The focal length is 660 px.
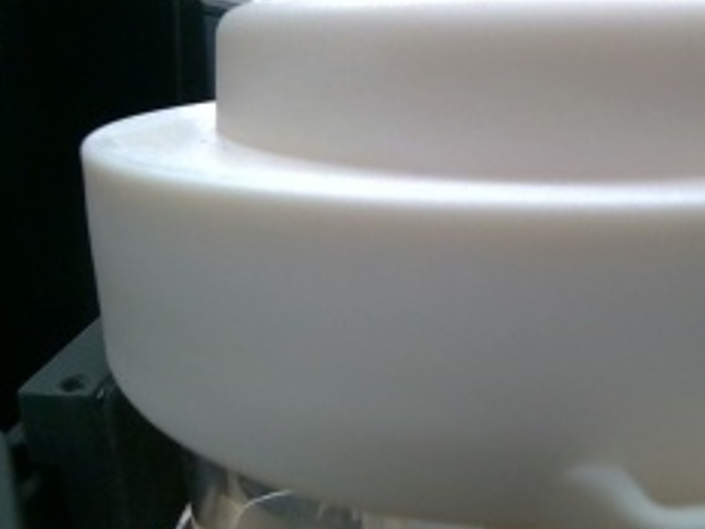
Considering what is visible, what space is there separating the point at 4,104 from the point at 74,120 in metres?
0.130

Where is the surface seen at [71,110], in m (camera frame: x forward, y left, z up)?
(1.401, 0.562, 0.311)

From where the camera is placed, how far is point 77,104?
1.391 m

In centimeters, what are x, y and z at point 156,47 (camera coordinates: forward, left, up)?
(131.7, 37.4, 42.0)

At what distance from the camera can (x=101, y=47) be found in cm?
134.7

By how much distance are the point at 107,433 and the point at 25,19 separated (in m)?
1.479

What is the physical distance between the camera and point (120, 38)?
1334 mm

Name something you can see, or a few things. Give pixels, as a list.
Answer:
- white lid (533, 253)

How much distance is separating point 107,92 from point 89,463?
1.415 metres

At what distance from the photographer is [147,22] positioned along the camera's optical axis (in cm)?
131.3

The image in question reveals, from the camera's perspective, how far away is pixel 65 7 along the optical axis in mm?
1344

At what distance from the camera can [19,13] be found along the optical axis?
4.353ft

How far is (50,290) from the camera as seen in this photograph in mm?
1418

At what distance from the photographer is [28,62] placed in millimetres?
1352
